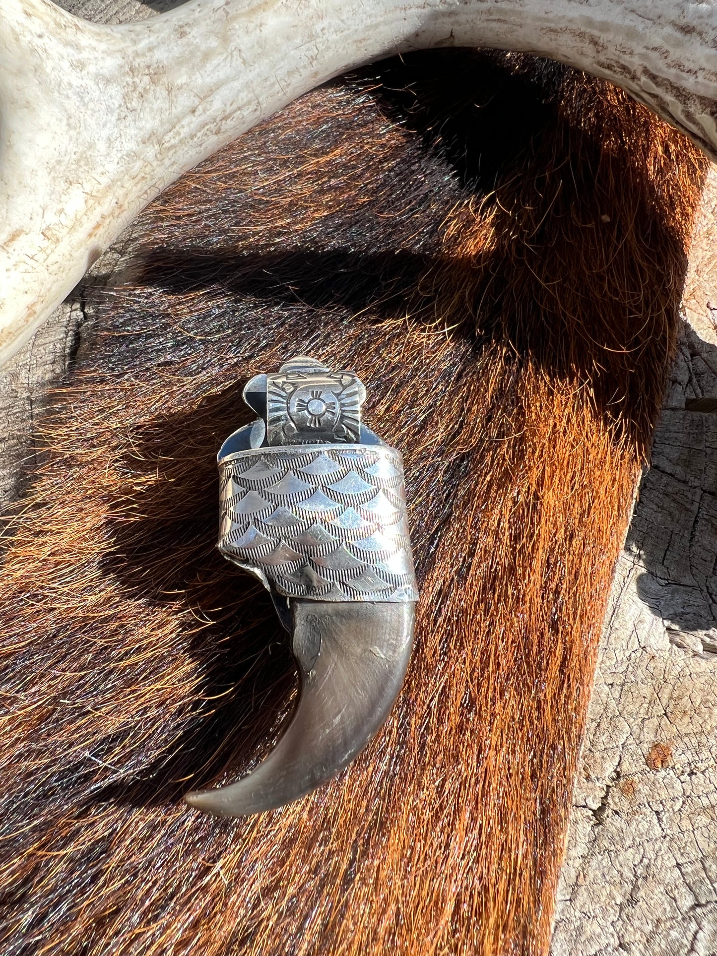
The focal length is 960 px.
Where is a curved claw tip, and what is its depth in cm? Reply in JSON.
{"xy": [326, 703], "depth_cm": 14.0}
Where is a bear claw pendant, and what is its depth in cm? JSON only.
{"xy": [318, 570], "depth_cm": 14.1}
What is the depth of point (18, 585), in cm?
16.0
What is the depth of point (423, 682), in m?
0.157
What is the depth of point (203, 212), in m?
0.182
